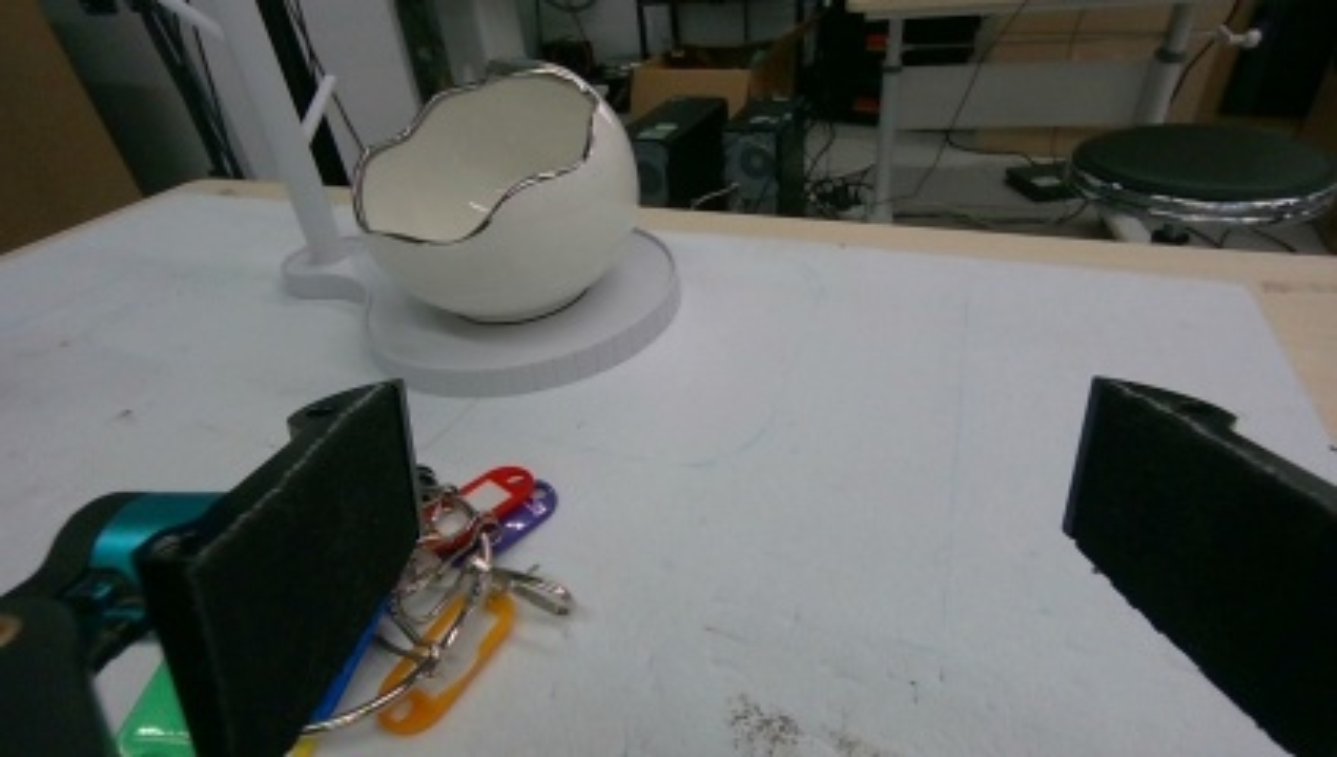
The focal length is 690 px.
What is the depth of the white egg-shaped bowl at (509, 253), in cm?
30.5
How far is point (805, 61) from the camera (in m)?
2.73
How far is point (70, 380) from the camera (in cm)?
35.7
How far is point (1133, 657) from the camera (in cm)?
18.4
